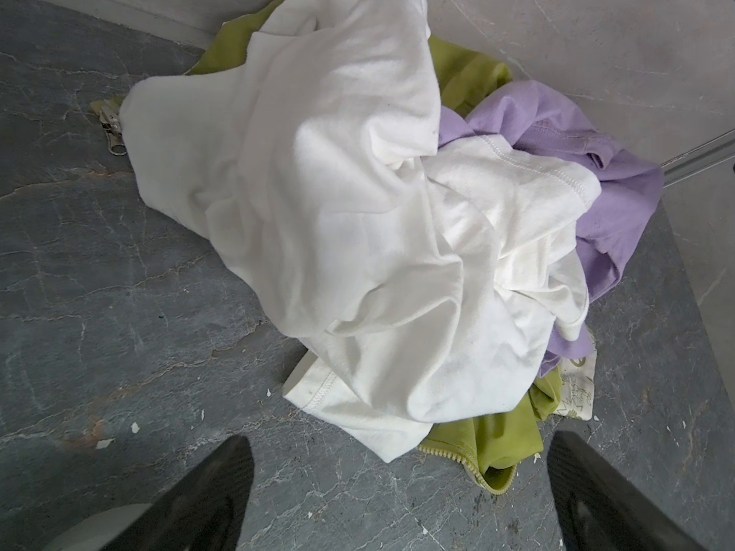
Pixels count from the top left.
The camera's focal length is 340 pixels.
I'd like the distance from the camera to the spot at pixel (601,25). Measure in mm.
352
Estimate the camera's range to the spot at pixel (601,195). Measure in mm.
250
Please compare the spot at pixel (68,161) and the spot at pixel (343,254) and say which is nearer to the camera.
spot at pixel (343,254)
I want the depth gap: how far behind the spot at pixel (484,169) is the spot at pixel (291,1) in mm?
48
